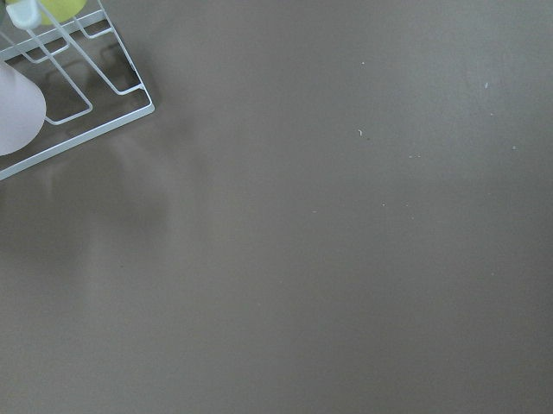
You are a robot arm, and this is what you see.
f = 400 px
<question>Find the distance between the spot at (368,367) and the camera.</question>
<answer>Estimated at 39.1 cm.</answer>
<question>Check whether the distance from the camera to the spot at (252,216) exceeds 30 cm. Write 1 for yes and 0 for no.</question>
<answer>1</answer>
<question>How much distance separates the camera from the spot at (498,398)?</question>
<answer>It's about 39.1 cm away.</answer>
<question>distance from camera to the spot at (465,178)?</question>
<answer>It's 44.1 cm away.</answer>
